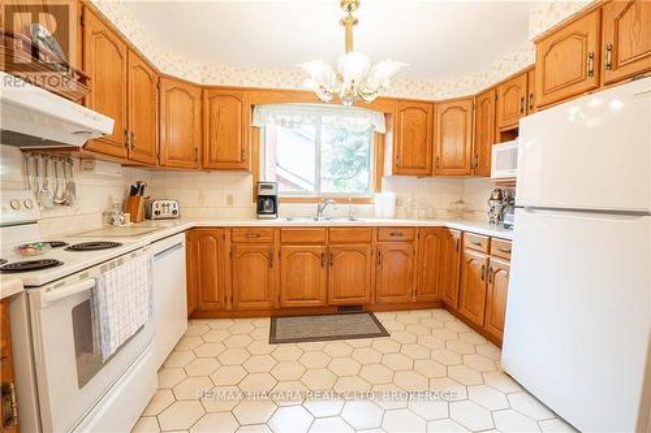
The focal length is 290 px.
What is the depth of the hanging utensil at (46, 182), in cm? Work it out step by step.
Endpoints: (43, 156), (48, 208)
Physical span ≈ 29.3 cm
Apparent span = √((48 − 43)² + (208 − 156)²) = 52 px
Distance = focal length × physical span / apparent span = 290 × 29.3 / 52 = 163.4 cm
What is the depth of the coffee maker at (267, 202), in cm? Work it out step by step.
Endpoints: (267, 181), (267, 218)
Physical span ≈ 37.0 cm
Apparent span = 218 − 181 = 37 px
Distance = focal length × physical span / apparent span = 290 × 37.0 / 37 = 290.0 cm
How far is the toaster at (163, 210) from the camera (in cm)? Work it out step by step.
Endpoints: (145, 210), (180, 208)
Physical span ≈ 31.4 cm
Apparent span = √((180 − 145)² + (210 − 208)²) = 35 px
Distance = focal length × physical span / apparent span = 290 × 31.4 / 35 = 260.2 cm
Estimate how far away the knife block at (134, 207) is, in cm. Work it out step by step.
Endpoints: (135, 195), (135, 223)
Physical span ≈ 22.3 cm
Apparent span = 223 − 195 = 28 px
Distance = focal length × physical span / apparent span = 290 × 22.3 / 28 = 231.0 cm
